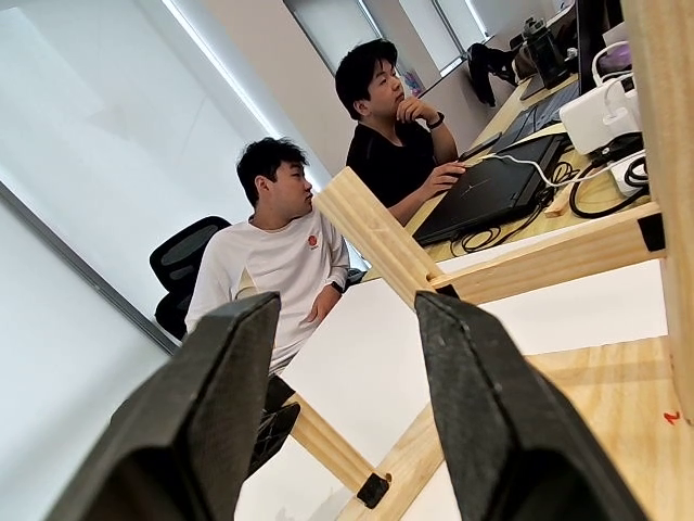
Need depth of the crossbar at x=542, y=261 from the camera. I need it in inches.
7.0 inches.
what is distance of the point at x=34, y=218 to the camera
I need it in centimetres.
118.6 centimetres.
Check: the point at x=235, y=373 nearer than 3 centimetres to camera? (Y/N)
N.
